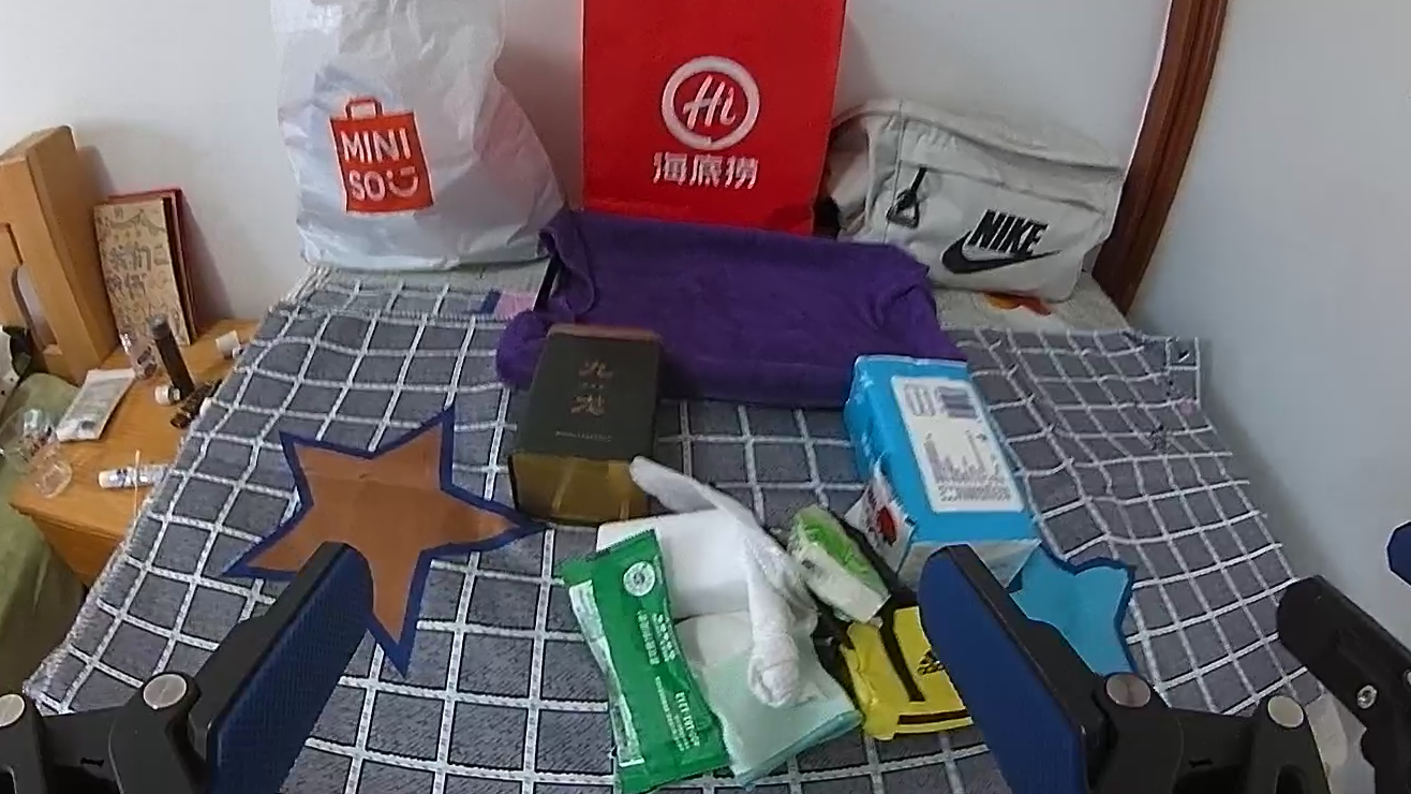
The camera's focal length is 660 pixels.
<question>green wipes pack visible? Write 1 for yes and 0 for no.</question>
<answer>1</answer>
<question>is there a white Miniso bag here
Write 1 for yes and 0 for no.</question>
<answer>1</answer>
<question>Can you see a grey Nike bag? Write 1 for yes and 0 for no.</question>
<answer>1</answer>
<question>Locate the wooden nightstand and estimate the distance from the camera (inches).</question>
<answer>(121, 444), 23.6 in</answer>
